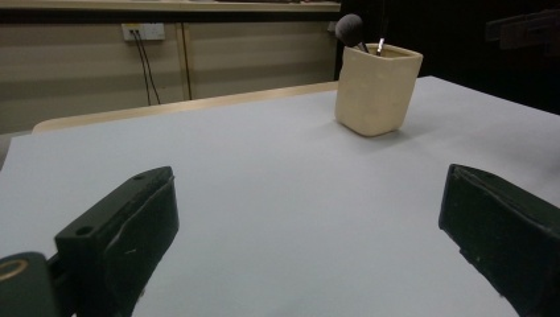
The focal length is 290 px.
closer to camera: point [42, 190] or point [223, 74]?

point [42, 190]

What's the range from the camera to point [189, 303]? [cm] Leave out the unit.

18.5

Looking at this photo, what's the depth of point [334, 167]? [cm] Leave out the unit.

33.0

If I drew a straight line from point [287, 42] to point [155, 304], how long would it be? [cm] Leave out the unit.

168.2

